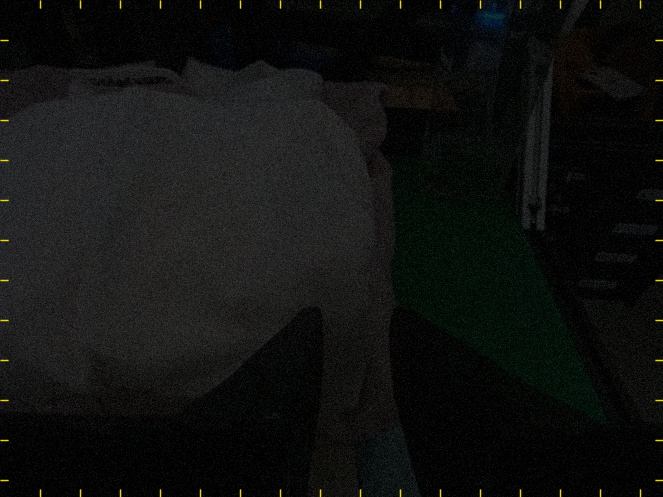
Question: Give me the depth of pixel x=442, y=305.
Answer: 31.2 centimeters

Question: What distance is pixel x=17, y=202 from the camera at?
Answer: 13.2 centimeters

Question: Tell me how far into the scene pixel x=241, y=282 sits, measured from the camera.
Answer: 12.1 centimeters

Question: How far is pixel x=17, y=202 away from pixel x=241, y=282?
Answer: 7.7 centimeters

